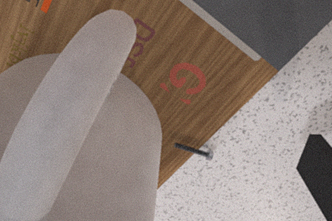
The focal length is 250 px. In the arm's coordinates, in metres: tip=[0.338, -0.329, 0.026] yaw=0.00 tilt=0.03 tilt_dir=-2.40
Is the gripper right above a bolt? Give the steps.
Bolt: at (195, 151)
Where the gripper would land: (195, 130)
Gap right in the image ≈ 0.001 m
Gap up in the image ≈ -0.012 m
Image right, in the arm's axes = (cos(yaw), sin(yaw)) = (cos(0.00), sin(0.00)) = (1.000, 0.000)
Image up, in the arm's axes = (-sin(yaw), cos(yaw)) = (0.000, 1.000)
Move = gap right × image right + gap up × image up = 0.001 × (1.000, 0.000) + (-0.012) × (0.000, 1.000) = (0.001, -0.012) m
New position = tip + move = (0.338, -0.329) + (0.001, -0.012) = (0.339, -0.341) m
Length of the move = √(0.001² + (-0.012)²) = 0.012 m
Lined up (within 0.02 m)? 0.012 < 0.02, so yes
